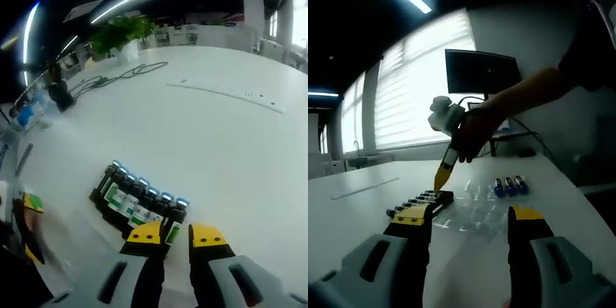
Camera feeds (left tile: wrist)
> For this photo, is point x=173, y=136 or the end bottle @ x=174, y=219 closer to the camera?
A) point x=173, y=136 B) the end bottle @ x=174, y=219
B
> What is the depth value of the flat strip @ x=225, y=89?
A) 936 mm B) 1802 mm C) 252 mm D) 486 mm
C
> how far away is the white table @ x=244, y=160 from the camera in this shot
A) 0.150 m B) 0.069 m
A
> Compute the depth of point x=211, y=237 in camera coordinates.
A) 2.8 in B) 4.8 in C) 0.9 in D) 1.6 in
A
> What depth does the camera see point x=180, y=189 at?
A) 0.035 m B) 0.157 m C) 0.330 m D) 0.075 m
B
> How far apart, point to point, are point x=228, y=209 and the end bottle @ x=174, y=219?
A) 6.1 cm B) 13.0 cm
A
